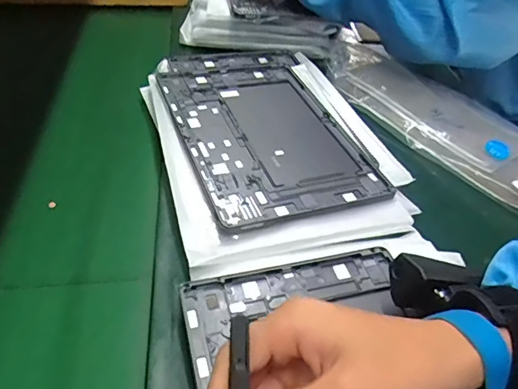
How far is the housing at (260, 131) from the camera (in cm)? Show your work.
Endpoints: (157, 72), (392, 195)
Actual span ≈ 28.8 cm
Span in the image = √((392 - 157)² + (195 - 72)²) = 265 px
Focal length ≈ 470 px
Depth = focal length · actual span / span in the image = 470 · 28.8 / 265 = 51.1 cm
